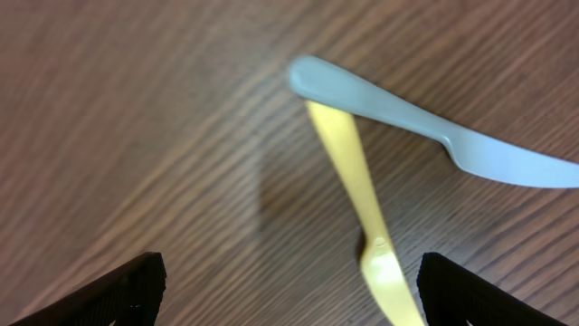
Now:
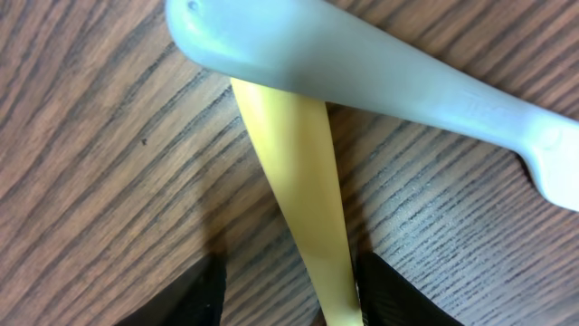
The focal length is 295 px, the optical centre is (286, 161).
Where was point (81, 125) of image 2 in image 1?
[226, 125]
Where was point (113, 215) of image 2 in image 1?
[232, 174]
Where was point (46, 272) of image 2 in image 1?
[186, 208]
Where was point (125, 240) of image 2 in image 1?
[235, 189]
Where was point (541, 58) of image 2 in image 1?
[448, 101]
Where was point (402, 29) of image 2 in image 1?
[386, 84]
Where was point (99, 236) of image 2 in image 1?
[221, 186]
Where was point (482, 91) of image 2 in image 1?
[421, 114]
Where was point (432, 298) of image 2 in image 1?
[406, 230]
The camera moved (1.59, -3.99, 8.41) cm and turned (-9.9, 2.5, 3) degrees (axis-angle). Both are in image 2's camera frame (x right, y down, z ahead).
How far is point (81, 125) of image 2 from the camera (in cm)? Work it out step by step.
Match in image 1: (226, 125)
Lens distortion: small
Corrected for the turn = (226, 125) rotated by (9.9, -2.5, -3) degrees = (207, 75)
Shift in x = 207 − 81 = 126 px
Pixels from centre = 207 − 286 = -79 px
Depth = (focal length × move right − pixels from centre × move ahead) ÷ shift = (295 × 1.59 − (-79) × 8.41) ÷ 126 = (469.05 − (-664.39)) ÷ 126 = 1133.44 ÷ 126 = 9.0 cm
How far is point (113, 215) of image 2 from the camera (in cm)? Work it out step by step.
Match in image 1: (232, 174)
Lens distortion: small
Corrected for the turn = (232, 174) rotated by (9.9, -2.5, -3) degrees = (218, 126)
Shift in x = 218 − 113 = 105 px
Pixels from centre = 218 − 286 = -68 px
Depth = (focal length × move right − pixels from centre × move ahead) ÷ shift = (295 × 1.59 − (-68) × 8.41) ÷ 105 = (469.05 − (-571.88)) ÷ 105 = 1040.93 ÷ 105 = 9.9 cm
